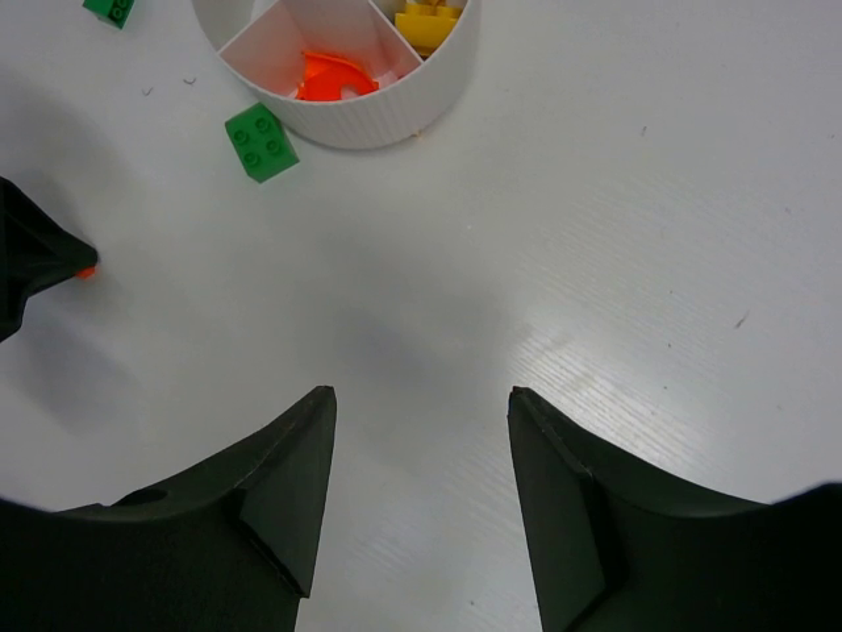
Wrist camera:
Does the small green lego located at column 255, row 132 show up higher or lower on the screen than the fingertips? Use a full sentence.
The small green lego located at column 255, row 132 is higher in the image.
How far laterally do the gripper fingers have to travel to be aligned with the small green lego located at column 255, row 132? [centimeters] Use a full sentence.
The lateral offset of the small green lego located at column 255, row 132 from the gripper fingertips is 10.8 cm to the left.
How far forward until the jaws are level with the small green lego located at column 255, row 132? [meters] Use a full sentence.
In the pointing direction, the distance still to close between the jaws and the small green lego located at column 255, row 132 is 0.230 m.
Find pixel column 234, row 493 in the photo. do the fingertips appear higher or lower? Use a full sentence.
In the photo, the fingertips appear higher than pixel column 234, row 493.
